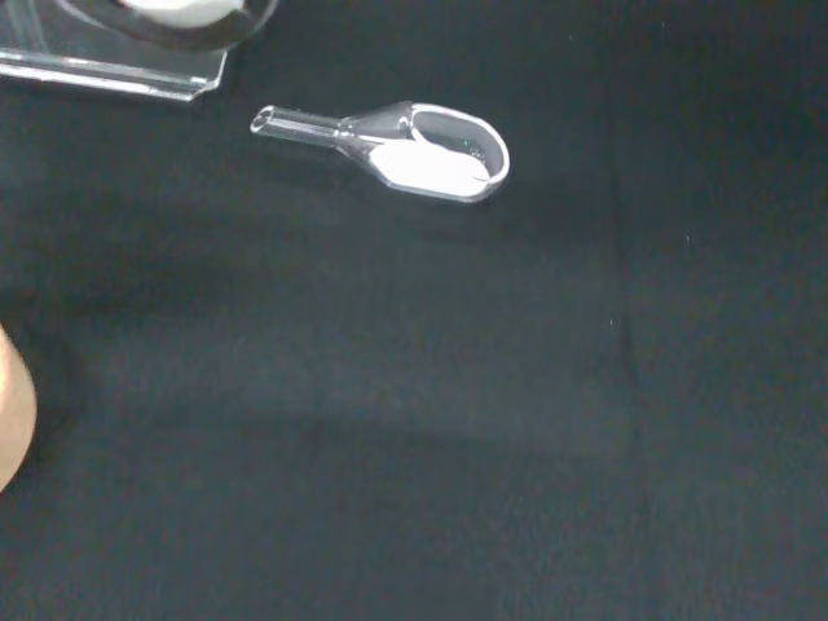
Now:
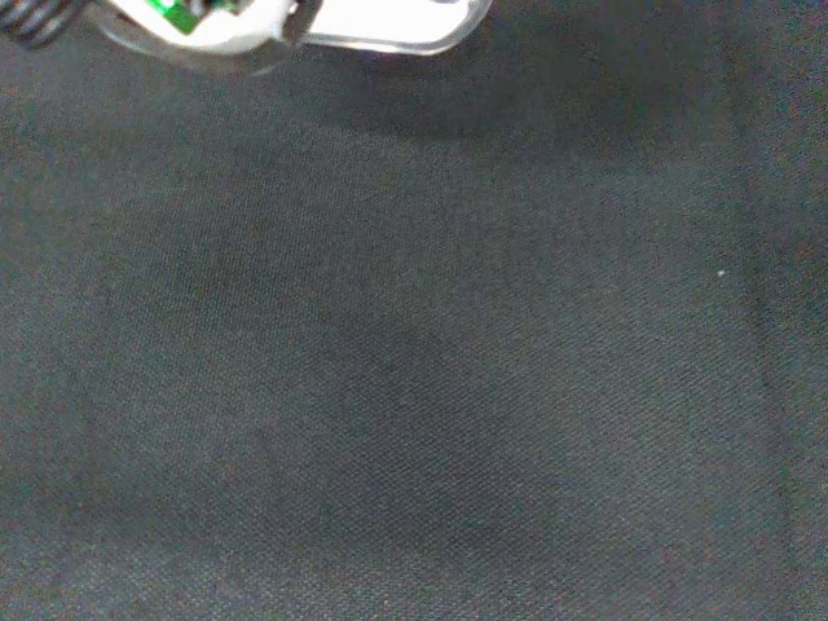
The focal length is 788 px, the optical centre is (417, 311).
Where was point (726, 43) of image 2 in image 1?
[618, 201]
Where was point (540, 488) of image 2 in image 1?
[527, 409]
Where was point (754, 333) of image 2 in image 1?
[626, 345]
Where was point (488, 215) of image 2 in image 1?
[500, 279]
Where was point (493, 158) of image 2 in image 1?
[502, 250]
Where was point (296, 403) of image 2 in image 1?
[410, 363]
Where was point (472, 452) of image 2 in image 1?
[495, 391]
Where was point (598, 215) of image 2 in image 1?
[554, 283]
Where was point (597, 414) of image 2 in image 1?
[553, 378]
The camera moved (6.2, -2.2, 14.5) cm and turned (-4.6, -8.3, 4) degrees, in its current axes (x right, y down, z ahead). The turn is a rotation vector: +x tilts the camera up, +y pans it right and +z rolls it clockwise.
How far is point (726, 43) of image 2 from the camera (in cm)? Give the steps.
In image 1: (618, 201)
Lens distortion: small
Without the rotation = (618, 201) rotated by (4.6, 8.3, -4) degrees = (738, 110)
Shift in y = 110 - 43 = 67 px
Pixels from centre = 110 - 311 = -201 px
Depth = (focal length · move down - pixels from centre · move ahead) / shift = (788 · (-2.2) - (-201) · 14.5) / 67 = (-1733.6 - (-2914.5)) / 67 = 1180.9 / 67 = 17.6 cm
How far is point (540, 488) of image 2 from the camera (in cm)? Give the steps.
In image 1: (527, 409)
Lens distortion: small
Without the rotation = (527, 409) rotated by (4.6, 8.3, -4) degrees = (650, 335)
Shift in y = 335 - 488 = -153 px
Pixels from centre = 335 - 311 = 24 px
Depth = (focal length · move down - pixels from centre · move ahead) / shift = (788 · (-2.2) - 24 · 14.5) / (-153) = (-1733.6 - 348) / (-153) = -2081.6 / (-153) = 13.6 cm
